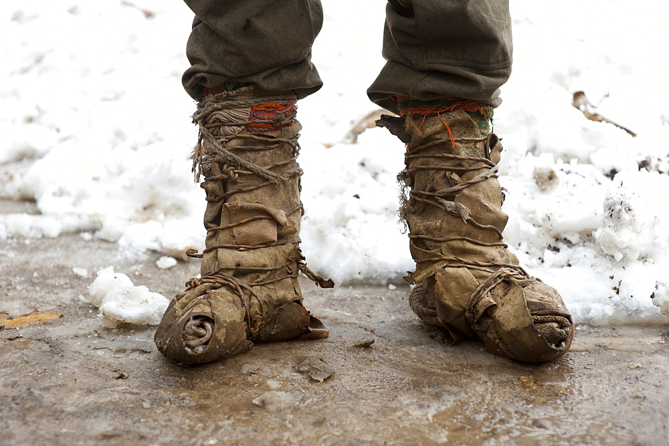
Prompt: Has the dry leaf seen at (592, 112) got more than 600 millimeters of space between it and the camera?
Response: yes

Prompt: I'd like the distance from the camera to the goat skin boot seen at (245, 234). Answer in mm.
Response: 910 millimeters

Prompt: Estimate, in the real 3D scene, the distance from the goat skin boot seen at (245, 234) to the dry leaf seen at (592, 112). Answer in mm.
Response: 906 millimeters

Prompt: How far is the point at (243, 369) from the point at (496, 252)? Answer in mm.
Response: 310 millimeters

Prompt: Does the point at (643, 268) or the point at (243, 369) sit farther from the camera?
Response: the point at (643, 268)

